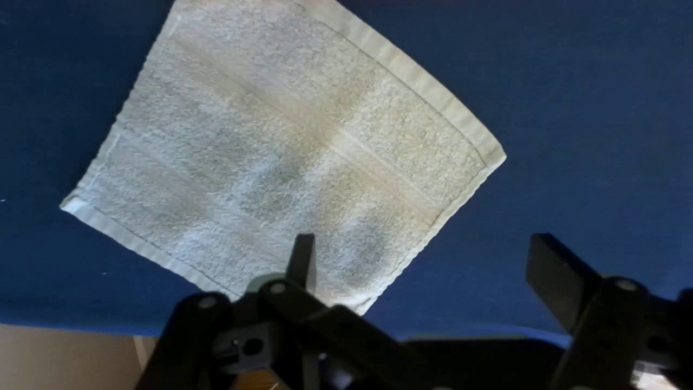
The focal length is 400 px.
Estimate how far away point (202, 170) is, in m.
0.285
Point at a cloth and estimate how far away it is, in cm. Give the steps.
Pixel: (289, 133)
Edges: (140, 73), (432, 237)
Span in the image = √((432 − 140)² + (237 − 73)²) = 335 px
Actual span ≈ 23.6 cm
Depth = focal length × actual span / span in the image = 400 × 23.6 / 335 = 28.2 cm
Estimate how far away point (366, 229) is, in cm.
30.1
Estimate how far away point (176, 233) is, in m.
0.297
